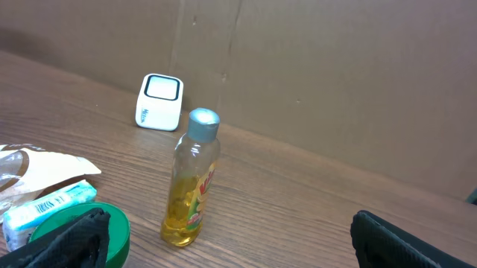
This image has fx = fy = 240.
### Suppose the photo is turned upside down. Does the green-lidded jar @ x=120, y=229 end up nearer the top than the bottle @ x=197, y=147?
yes

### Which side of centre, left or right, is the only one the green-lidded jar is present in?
left

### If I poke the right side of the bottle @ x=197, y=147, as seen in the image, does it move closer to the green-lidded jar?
yes

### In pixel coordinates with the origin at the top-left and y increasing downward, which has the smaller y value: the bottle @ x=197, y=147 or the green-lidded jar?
the bottle

